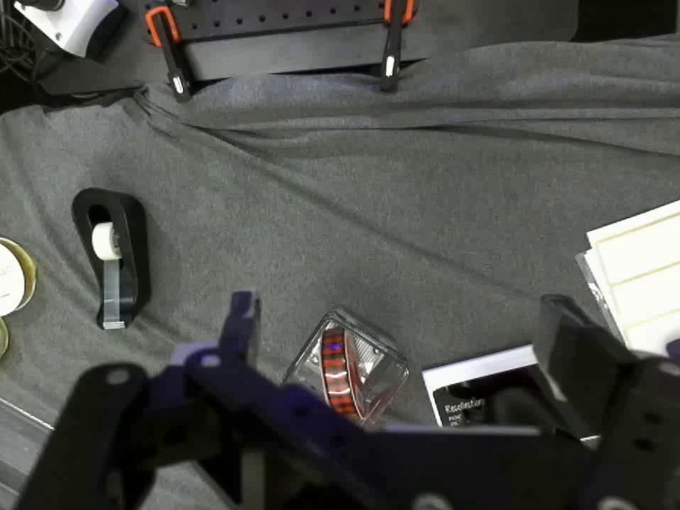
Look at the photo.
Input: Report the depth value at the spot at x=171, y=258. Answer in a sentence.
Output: By my estimate, the spot at x=171, y=258 is 24.5 in from the camera.
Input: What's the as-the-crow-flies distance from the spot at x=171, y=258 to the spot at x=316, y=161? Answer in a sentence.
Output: The 3D distance between the spot at x=171, y=258 and the spot at x=316, y=161 comes to 8.4 in.
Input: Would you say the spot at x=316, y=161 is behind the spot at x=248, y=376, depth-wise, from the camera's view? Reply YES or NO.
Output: YES.
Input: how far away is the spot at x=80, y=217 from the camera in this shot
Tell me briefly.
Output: The scene depth at the spot at x=80, y=217 is 22.2 in.
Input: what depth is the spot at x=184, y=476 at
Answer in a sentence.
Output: In camera coordinates, the spot at x=184, y=476 has a depth of 26.8 in.
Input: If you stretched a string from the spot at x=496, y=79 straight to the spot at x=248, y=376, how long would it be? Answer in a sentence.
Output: The distance from the spot at x=496, y=79 to the spot at x=248, y=376 is 20.7 in.
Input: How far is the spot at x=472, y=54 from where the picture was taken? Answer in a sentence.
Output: The image puts the spot at x=472, y=54 at a depth of 21.8 in.
